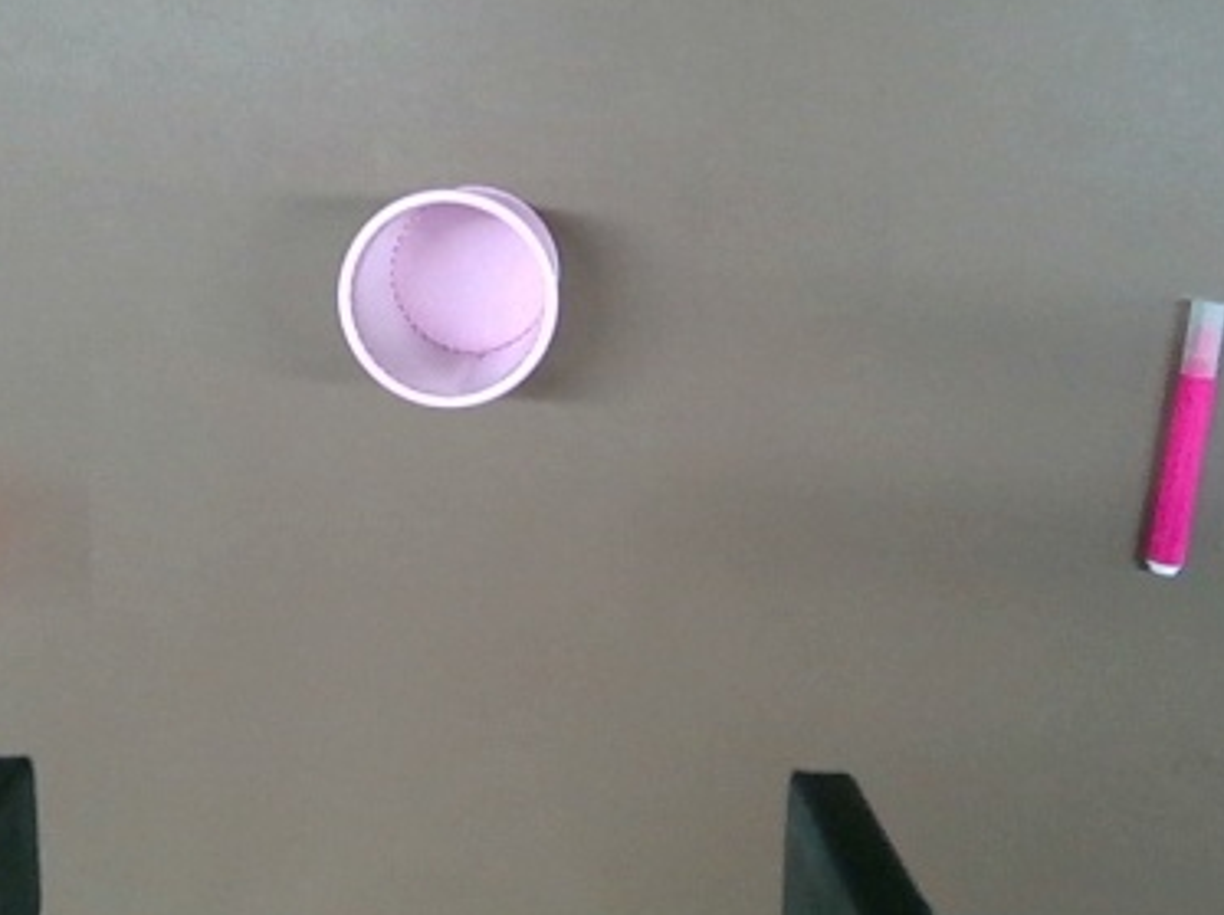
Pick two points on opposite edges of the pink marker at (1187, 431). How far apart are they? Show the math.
True size ~ 12.9 cm
Edge pixels: (1161, 571), (1212, 304)
Size in the image = sqrt((1212 - 1161)**2 + (571 - 304)**2) = 272 px
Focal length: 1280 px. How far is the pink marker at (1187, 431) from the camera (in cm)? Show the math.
Depth = focal length * true size / size in the image = 1280 * 12.9 / 272 = 60.7 cm
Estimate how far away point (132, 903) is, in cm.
70.1
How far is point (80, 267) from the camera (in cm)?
63.5
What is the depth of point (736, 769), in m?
0.652
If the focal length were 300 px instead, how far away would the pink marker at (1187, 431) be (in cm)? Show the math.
Depth = focal length * true size / size in the image = 300 * 12.9 / 272 = 14.2 cm
